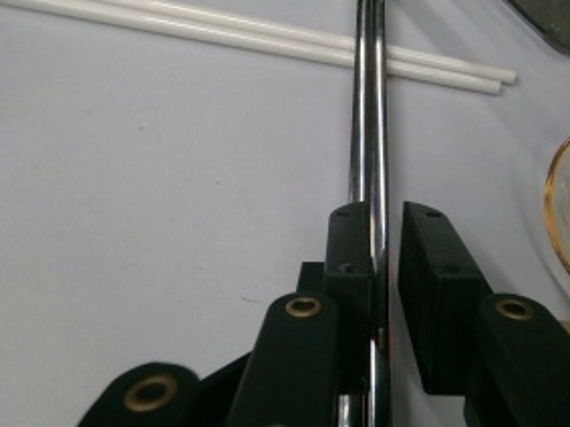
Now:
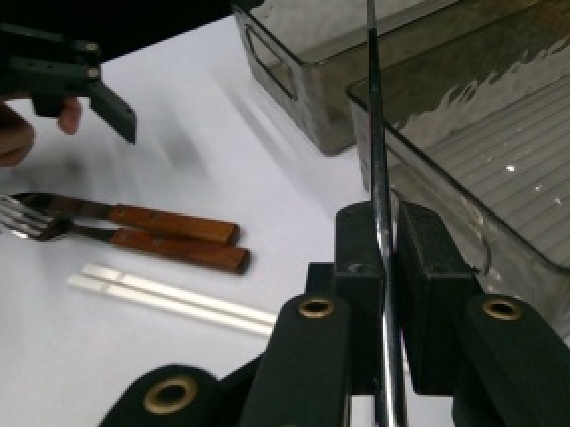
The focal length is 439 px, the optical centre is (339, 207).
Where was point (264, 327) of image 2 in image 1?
[196, 27]
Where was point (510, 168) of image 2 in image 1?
out of view
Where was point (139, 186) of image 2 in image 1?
out of view
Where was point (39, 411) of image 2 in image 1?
out of view
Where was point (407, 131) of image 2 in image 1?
out of view
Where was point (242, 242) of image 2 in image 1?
out of view
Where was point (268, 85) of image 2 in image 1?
out of view
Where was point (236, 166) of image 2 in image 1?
out of view
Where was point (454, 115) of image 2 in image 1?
out of view
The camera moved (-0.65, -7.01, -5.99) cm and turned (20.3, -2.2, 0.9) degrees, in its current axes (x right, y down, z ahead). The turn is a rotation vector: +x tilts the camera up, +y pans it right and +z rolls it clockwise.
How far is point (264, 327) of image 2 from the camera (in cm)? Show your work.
Match in image 1: (196, 27)
Lens distortion: small
With the camera's turn undone = (196, 27) rotated by (-20.3, 2.2, -0.9) degrees = (223, 195)
Shift in y = 195 - 327 = -132 px
Pixels from centre = 195 - 207 = -12 px
Depth = (focal length · move down - pixels from centre · move ahead) / shift = (439 · (-7.01) - (-12) · (-5.99)) / (-132) = (-3077.39 - 71.88) / (-132) = -3149.27 / (-132) = 23.9 cm
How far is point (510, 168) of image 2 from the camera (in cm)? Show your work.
Match in image 1: out of view, so can't triangulate
Depth ≈ 28.6 cm
